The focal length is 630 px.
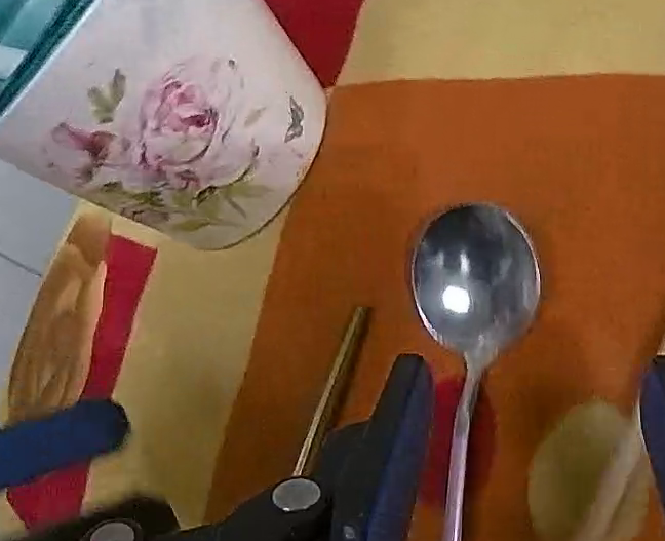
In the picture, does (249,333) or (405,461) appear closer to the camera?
(405,461)

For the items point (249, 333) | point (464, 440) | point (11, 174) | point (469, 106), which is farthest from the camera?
point (11, 174)

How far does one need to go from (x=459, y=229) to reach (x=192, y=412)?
131mm

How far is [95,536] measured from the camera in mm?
83

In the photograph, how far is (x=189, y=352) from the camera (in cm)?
24.9

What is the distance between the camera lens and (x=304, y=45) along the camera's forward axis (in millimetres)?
284

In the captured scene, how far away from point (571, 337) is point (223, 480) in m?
0.13

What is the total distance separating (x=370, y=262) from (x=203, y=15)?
96 millimetres

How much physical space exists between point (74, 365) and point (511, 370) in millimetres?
233

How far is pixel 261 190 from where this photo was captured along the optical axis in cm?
23.6

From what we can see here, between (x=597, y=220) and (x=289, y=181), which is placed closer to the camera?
(x=597, y=220)

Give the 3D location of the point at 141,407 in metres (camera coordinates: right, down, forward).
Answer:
(-0.084, 0.057, 0.258)

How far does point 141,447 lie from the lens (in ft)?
0.82

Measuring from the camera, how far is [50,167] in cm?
19.7

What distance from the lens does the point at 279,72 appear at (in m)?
0.22

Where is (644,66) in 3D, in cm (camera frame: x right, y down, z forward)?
(9.4, -6.3, 17.0)

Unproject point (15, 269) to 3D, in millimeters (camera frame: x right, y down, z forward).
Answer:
(-401, 7, 719)

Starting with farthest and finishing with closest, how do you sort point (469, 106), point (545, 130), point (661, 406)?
point (469, 106), point (545, 130), point (661, 406)

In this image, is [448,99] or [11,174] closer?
[448,99]

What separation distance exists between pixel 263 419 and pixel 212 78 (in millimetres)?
112

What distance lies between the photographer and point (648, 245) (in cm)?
15.1

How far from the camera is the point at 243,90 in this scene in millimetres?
209

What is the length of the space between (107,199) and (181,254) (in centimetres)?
6.4
